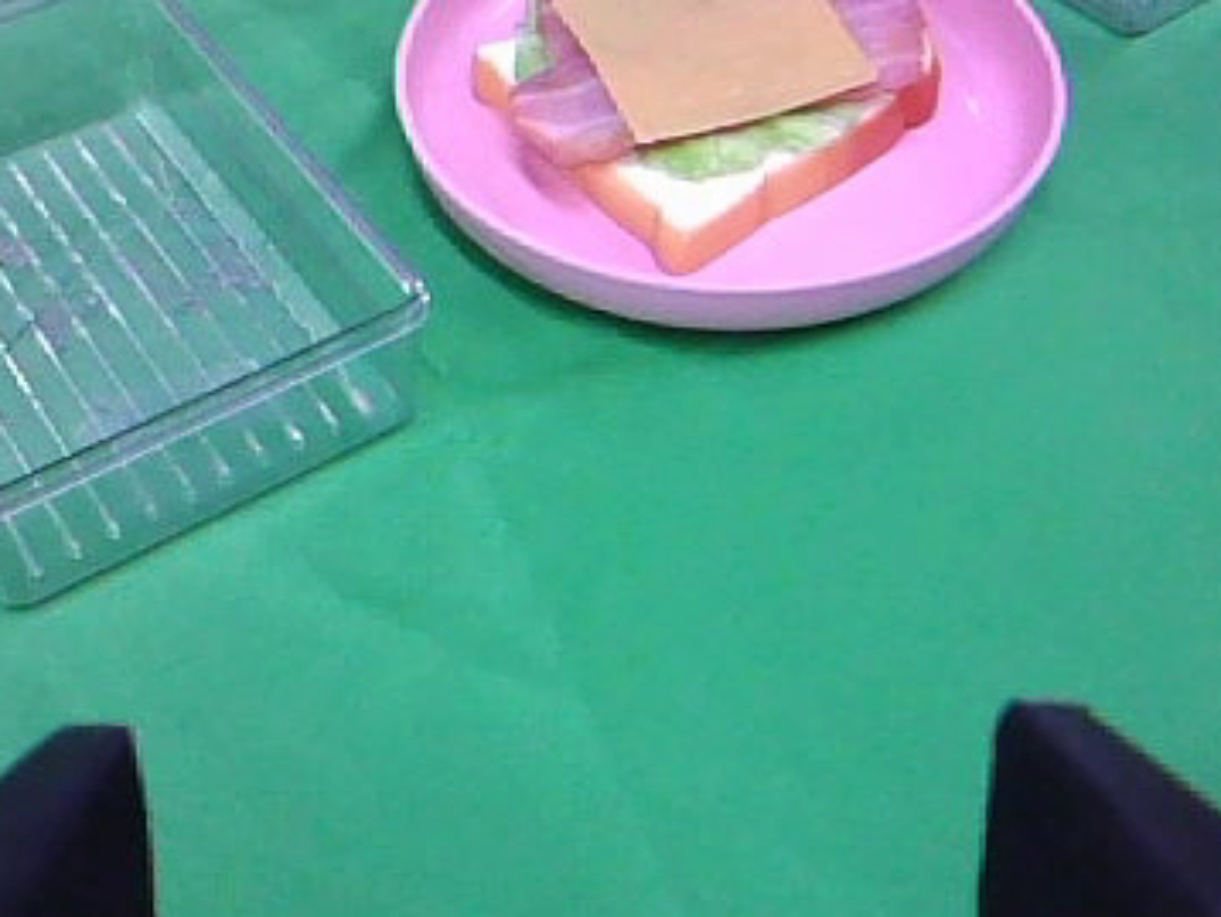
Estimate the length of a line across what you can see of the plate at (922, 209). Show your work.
Real span ≈ 20.8 cm
Edge pixels: (397, 103), (1065, 103)
Span in the image = 1065 - 397 = 668 px
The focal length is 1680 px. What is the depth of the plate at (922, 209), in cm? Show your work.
Depth = focal length · real span / span in the image = 1680 · 20.8 / 668 = 52.3 cm
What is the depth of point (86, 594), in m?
0.437
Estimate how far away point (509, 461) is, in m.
0.467
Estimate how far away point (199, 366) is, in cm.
49.0
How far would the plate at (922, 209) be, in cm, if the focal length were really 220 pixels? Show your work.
Depth = focal length · real span / span in the image = 220 · 20.8 / 668 = 6.9 cm
